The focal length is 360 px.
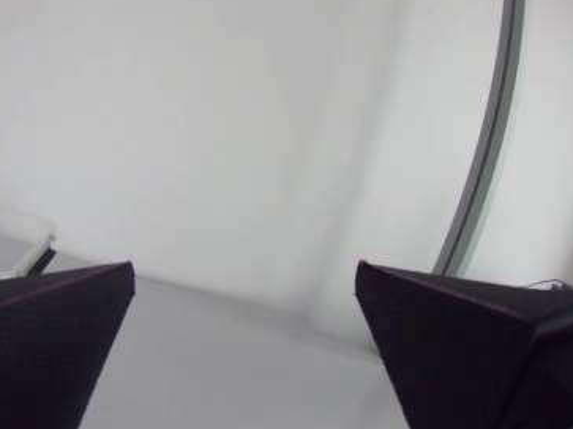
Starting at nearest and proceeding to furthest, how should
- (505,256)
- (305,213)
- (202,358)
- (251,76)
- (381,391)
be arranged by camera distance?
(202,358)
(381,391)
(251,76)
(305,213)
(505,256)

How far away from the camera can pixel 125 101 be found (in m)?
0.650

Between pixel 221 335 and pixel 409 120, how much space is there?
658 mm

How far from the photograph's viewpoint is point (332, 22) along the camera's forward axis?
719mm

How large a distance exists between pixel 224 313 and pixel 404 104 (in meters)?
0.644

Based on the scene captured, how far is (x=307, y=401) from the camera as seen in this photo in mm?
543

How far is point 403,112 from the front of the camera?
0.830 meters

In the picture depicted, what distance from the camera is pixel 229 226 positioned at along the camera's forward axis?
0.790 meters

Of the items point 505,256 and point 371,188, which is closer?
point 371,188

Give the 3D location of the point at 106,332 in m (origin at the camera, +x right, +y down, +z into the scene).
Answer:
(-0.049, 0.034, 0.088)

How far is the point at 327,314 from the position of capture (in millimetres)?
935

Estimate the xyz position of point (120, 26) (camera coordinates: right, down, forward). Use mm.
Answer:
(-332, -380, 599)

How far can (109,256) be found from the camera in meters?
0.733

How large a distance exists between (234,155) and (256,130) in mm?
71

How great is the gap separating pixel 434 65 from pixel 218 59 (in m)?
0.552

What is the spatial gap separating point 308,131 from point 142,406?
62.5cm

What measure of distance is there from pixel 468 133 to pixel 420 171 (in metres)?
0.199

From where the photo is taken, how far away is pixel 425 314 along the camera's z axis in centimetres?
7.9

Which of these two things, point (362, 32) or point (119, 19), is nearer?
point (119, 19)

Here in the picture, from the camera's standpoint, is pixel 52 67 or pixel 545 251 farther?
pixel 545 251

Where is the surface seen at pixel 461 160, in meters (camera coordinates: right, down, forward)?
(0.498, -0.142, 0.923)

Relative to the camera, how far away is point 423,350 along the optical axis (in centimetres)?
7.9

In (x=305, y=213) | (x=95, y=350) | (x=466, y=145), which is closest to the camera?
(x=95, y=350)
